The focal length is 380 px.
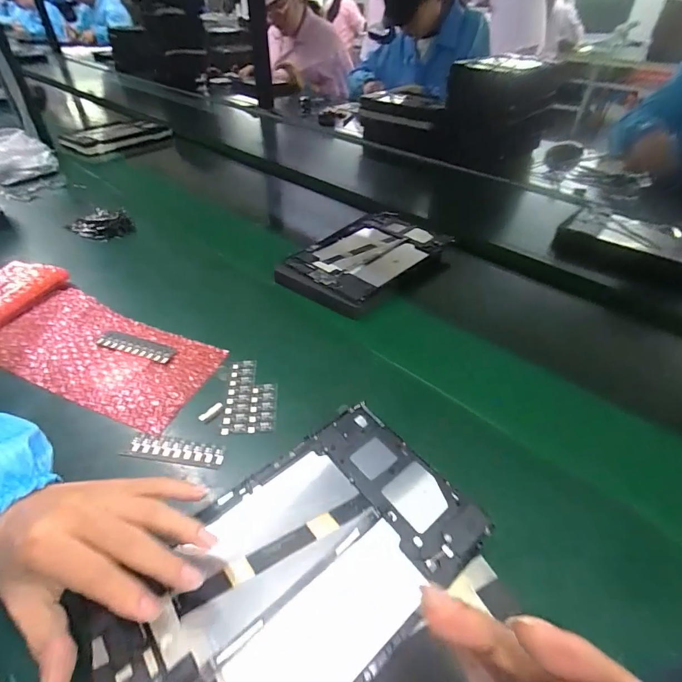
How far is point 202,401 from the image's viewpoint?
0.390m

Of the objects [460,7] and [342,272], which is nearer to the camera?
[342,272]

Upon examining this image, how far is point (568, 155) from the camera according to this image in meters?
0.982

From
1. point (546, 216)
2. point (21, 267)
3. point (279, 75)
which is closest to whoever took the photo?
point (21, 267)

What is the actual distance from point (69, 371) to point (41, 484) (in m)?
0.181

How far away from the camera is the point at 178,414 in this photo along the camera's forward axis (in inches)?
14.83

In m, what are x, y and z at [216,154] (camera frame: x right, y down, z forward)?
(-0.333, -0.496, 1.024)

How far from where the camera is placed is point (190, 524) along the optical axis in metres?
0.248

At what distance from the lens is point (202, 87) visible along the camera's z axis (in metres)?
1.671

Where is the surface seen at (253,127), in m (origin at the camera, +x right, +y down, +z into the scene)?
(-0.312, -0.758, 1.367)

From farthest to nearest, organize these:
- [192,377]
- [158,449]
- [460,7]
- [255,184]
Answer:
[460,7]
[255,184]
[192,377]
[158,449]

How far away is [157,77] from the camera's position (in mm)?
1961

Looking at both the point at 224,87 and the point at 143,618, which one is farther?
the point at 224,87

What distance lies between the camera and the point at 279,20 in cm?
169.5

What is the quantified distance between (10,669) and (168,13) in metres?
2.234

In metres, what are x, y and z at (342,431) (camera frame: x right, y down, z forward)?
(0.002, 0.079, 0.337)

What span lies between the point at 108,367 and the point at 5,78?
2.718 feet

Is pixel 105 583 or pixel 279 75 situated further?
pixel 279 75

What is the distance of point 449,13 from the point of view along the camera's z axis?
119.8 cm

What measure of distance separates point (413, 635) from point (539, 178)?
3.215ft

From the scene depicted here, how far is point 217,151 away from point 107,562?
41.59 inches

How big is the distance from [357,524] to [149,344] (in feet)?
1.036

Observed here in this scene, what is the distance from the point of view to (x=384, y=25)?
1.202 m
